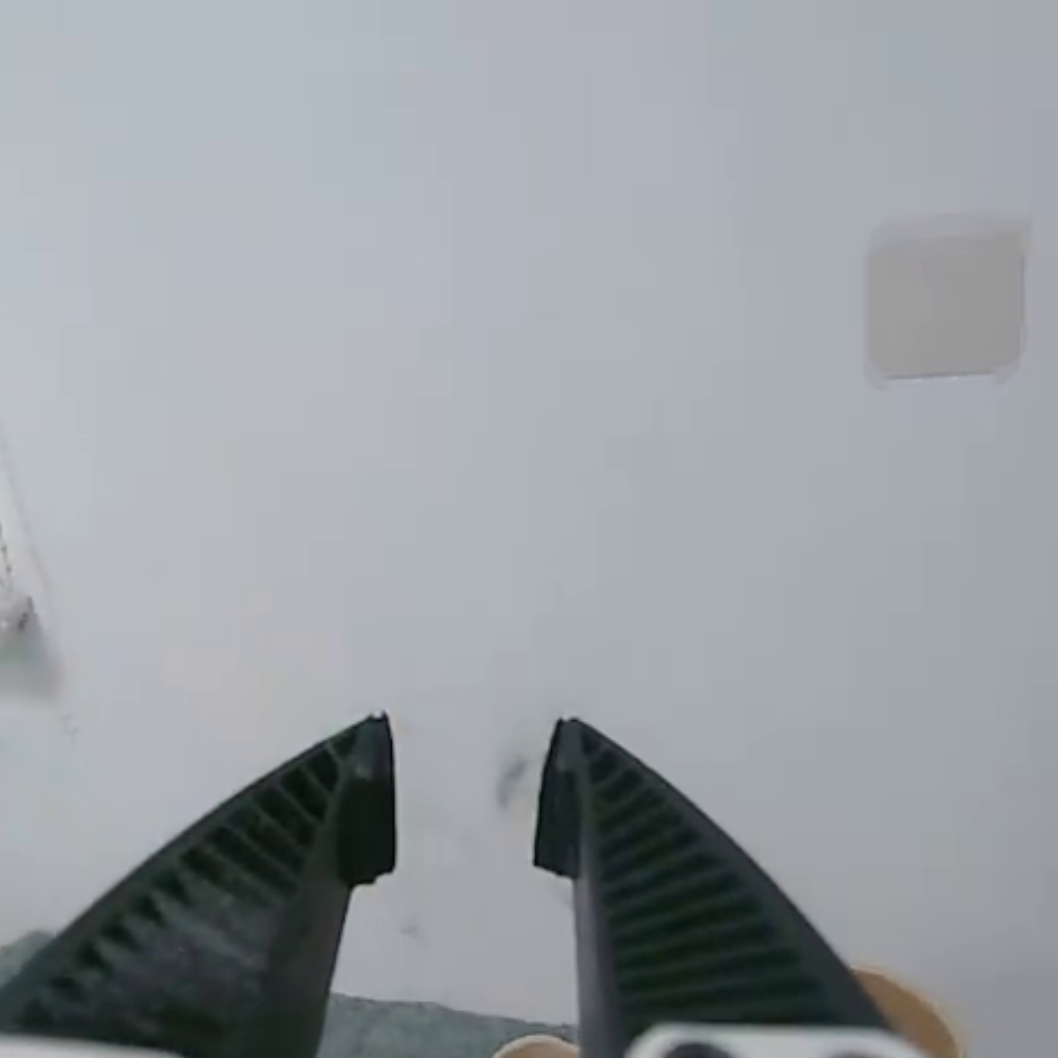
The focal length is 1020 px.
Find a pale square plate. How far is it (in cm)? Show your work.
Pixel: (948, 301)
Endpoints: (946, 215), (946, 375)
Size in pixels = 375 − 215 = 160 px
Real size ≈ 6.3 cm
Distance = focal length × real size ÷ size in pixels = 1020 × 6.3 ÷ 160 = 40.2 cm
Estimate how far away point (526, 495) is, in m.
0.502
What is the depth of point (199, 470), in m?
0.573
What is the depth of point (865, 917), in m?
0.500
